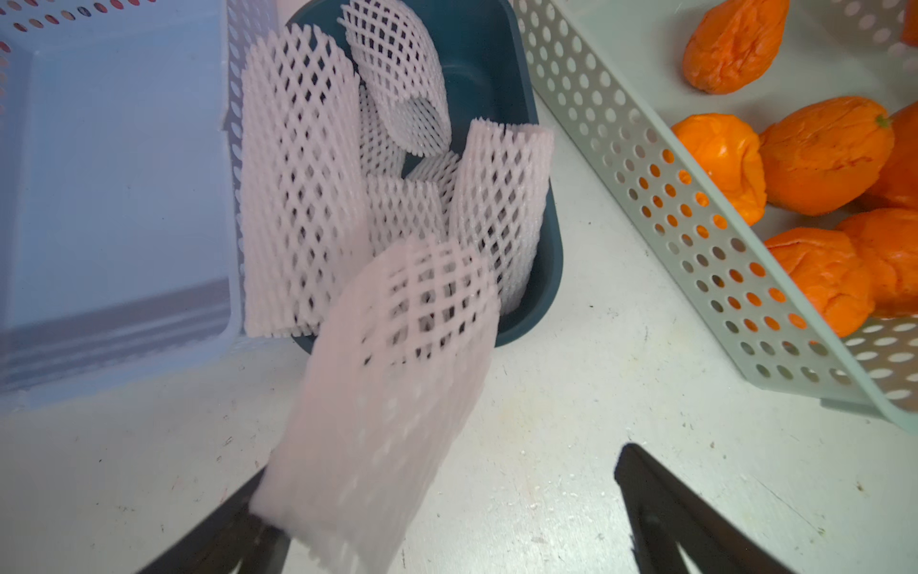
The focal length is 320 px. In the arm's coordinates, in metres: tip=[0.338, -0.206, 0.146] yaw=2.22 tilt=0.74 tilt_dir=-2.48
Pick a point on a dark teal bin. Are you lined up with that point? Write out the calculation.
Dark teal bin: at (473, 28)
Where the gripper would land if lowered straight down: (464, 414)
Error right in the picture ≈ 0.010 m
Error up in the picture ≈ 0.265 m
Picture right, in the arm's axes = (cos(yaw), sin(yaw)) = (cos(2.22), sin(2.22)) = (-0.605, 0.797)
Picture up, in the arm's axes = (-sin(yaw), cos(yaw)) = (-0.797, -0.605)
Move = error right · picture right + error up · picture up = 0.010 · (-0.605, 0.797) + 0.265 · (-0.797, -0.605) = (-0.217, -0.152) m
Goal = tip + move = (0.338, -0.206) + (-0.217, -0.152) = (0.121, -0.358) m
Distance to move = √((-0.217)² + (-0.152)²) = 0.265 m
Lined up (within 0.02 m)? 0.265 ≥ 0.02, so no
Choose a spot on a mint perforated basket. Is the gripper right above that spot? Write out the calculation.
Mint perforated basket: at (667, 216)
Where the gripper would land if lowered straight down: (464, 414)
Error right in the picture ≈ 0.134 m
Error up in the picture ≈ 0.117 m
Picture right, in the arm's axes = (cos(yaw), sin(yaw)) = (cos(2.22), sin(2.22)) = (-0.605, 0.797)
Picture up, in the arm's axes = (-sin(yaw), cos(yaw)) = (-0.797, -0.605)
Move = error right · picture right + error up · picture up = 0.134 · (-0.605, 0.797) + 0.117 · (-0.797, -0.605) = (-0.174, 0.036) m
Goal = tip + move = (0.338, -0.206) + (-0.174, 0.036) = (0.164, -0.170) m
Distance to move = √((-0.174)² + 0.036²) = 0.178 m
Lined up (within 0.02 m)? 0.178 ≥ 0.02, so no
